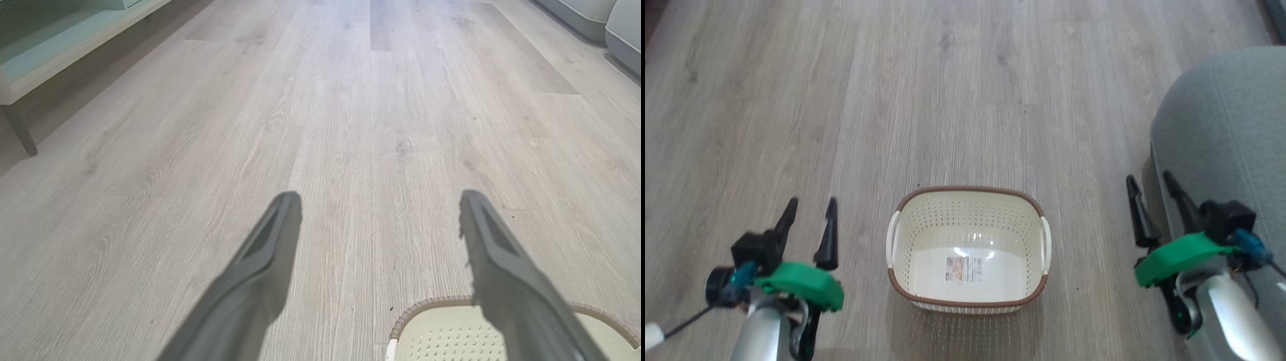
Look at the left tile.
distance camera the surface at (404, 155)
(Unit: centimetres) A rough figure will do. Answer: 100 centimetres
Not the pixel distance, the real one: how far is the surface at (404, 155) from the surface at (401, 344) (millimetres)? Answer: 602 millimetres
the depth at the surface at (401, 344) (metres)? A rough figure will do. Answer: 0.47 metres
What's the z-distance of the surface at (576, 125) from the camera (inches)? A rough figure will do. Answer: 43 inches
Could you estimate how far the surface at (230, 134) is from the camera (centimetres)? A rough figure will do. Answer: 110 centimetres
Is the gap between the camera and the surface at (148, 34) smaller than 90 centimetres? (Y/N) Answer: N
